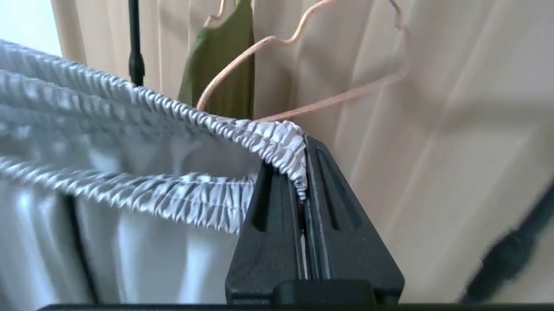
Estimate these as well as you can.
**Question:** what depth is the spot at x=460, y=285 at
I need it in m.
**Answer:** The camera is 0.65m from the spot at x=460, y=285.

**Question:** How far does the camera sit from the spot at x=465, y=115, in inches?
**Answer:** Roughly 20in from the viewpoint.

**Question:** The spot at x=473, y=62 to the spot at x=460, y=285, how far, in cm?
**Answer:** Around 50cm.

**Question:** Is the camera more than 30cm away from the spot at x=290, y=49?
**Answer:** Yes.

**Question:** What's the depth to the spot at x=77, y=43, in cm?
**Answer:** The depth is 102cm.

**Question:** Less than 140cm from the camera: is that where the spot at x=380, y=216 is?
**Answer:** Yes.

